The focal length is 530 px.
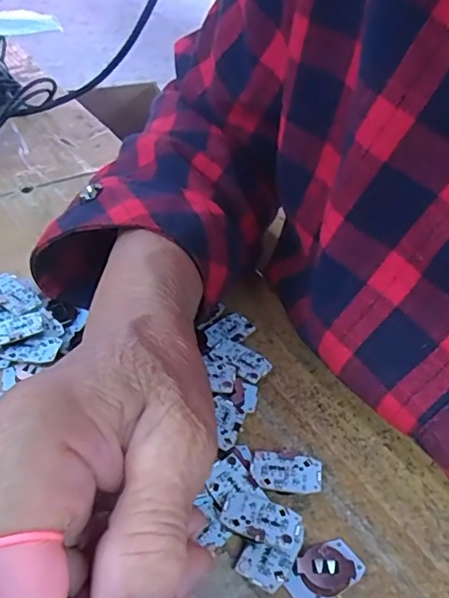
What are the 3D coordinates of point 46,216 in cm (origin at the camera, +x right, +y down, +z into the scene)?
(-12.7, -5.7, 37.8)

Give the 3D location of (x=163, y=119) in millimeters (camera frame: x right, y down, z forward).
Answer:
(-37, -106, 328)

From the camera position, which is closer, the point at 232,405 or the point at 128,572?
the point at 128,572

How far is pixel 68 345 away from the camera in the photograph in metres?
0.275

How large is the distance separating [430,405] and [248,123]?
0.608ft

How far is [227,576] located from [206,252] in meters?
0.139

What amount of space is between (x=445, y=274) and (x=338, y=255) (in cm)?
4.5

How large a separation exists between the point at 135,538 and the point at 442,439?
0.430ft

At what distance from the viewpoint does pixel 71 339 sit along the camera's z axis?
0.277m

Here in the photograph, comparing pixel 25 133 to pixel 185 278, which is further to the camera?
pixel 25 133

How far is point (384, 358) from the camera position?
0.737ft

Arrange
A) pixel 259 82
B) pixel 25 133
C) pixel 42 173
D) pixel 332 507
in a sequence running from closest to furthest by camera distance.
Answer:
pixel 332 507, pixel 259 82, pixel 42 173, pixel 25 133

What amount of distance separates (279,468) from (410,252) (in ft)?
0.342

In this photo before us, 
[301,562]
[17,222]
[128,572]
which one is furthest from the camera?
[17,222]

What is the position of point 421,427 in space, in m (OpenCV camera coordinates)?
(0.077, 0.051, 0.208)

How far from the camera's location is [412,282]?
8.72 inches

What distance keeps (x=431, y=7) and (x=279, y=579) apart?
0.203 m

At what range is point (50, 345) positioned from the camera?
0.267 meters

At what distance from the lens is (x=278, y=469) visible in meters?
0.223

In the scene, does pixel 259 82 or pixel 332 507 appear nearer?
pixel 332 507

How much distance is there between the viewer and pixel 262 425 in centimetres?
24.7

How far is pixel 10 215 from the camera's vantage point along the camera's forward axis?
14.71 inches

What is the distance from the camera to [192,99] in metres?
0.321
